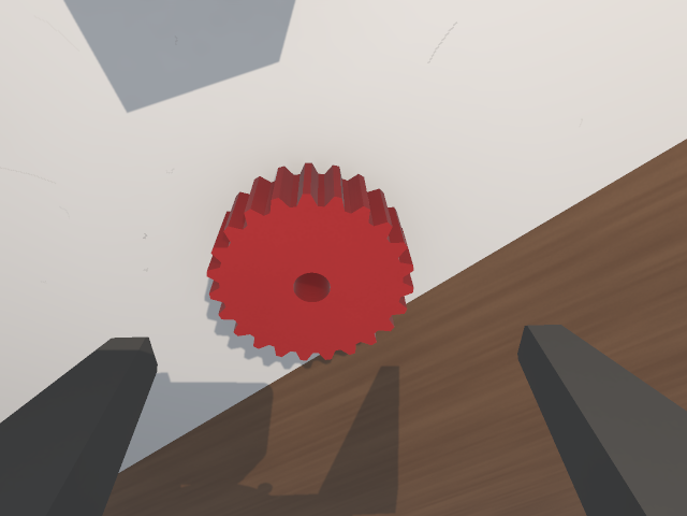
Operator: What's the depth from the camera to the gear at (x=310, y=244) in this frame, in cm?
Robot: 10.5 cm
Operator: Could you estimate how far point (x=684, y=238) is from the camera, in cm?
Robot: 13.0 cm
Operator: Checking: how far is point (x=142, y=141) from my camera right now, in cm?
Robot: 10.8 cm
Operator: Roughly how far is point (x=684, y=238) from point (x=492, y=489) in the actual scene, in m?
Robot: 0.132 m
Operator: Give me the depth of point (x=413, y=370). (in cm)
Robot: 15.5 cm
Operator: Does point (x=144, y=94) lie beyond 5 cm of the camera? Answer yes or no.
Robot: yes
